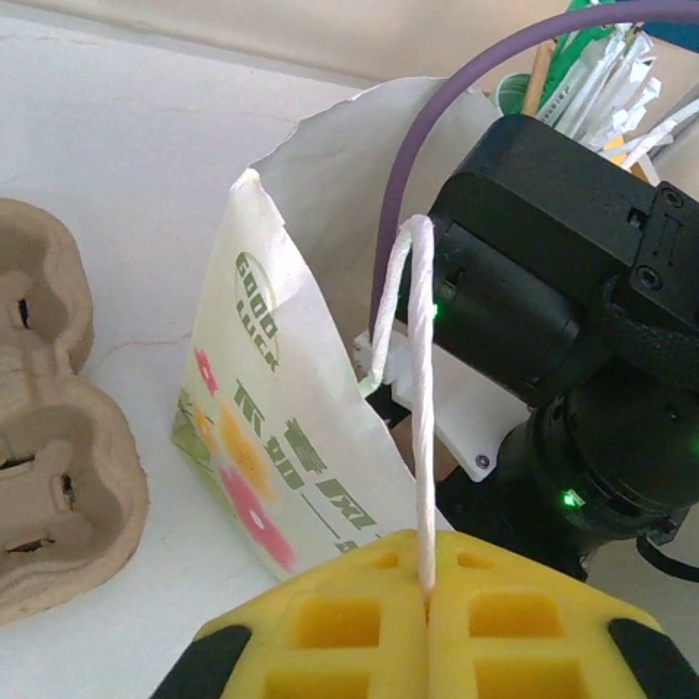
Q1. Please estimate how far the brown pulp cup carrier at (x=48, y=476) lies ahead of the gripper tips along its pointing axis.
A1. 16.7 cm.

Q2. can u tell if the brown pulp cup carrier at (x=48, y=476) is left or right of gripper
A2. Left.

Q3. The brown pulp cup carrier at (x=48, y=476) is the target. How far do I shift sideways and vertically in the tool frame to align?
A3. 19.7 cm to the left / 11.7 cm down.

